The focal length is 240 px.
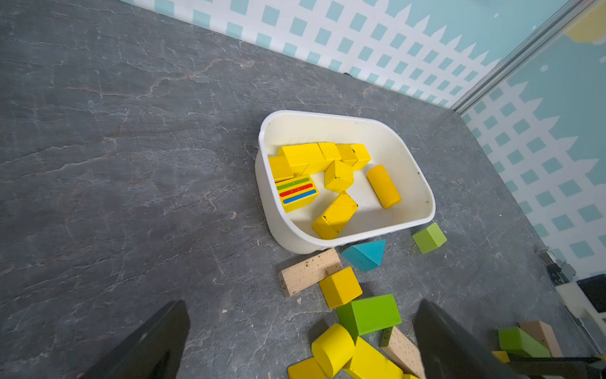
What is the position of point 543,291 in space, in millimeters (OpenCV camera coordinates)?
(460, 182, 471)

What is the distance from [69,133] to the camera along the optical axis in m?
0.23

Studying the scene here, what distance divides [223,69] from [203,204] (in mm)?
228

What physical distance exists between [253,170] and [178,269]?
139mm

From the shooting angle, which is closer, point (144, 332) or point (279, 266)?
point (144, 332)

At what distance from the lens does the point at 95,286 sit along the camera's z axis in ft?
0.62

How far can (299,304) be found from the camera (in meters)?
0.25

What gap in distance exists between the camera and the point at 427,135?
57.8 cm

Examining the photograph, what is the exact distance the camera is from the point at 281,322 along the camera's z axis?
0.24 metres

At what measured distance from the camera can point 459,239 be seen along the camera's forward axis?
1.414 ft

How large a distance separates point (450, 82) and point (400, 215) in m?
0.55

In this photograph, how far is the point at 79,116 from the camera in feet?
0.80

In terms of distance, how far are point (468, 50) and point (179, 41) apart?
0.68 meters

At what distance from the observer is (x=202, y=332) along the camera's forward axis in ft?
0.68

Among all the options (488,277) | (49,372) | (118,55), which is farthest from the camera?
(488,277)

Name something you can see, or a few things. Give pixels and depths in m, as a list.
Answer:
- striped block (297, 193): 0.284 m

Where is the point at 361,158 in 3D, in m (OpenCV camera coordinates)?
(0.090, -0.045, 0.369)

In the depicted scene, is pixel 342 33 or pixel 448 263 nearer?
pixel 448 263
